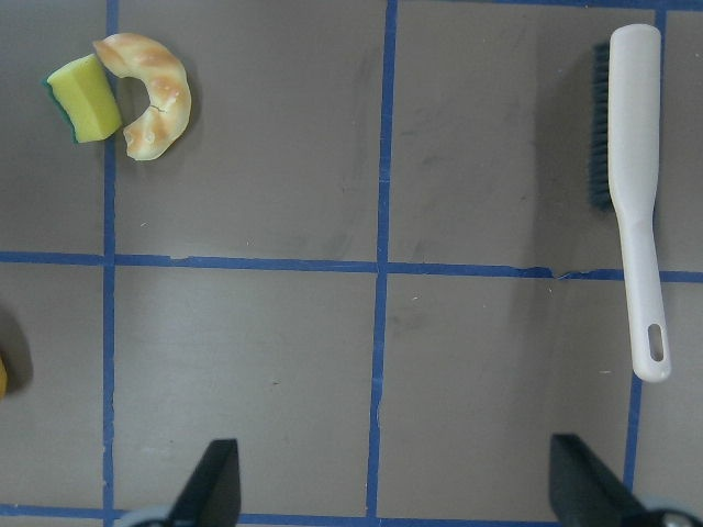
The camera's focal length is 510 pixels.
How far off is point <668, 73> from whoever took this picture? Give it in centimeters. Somewhere near 44.4 centimeters.
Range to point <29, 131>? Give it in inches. Depth: 17.7 inches.
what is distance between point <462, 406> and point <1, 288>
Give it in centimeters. I'd say 43.5 centimeters.
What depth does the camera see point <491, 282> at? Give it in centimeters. Roughly 45.9 centimeters from the viewpoint.
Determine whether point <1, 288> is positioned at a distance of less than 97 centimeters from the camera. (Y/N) Y
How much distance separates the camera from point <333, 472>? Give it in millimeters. Maybe 472 millimeters.
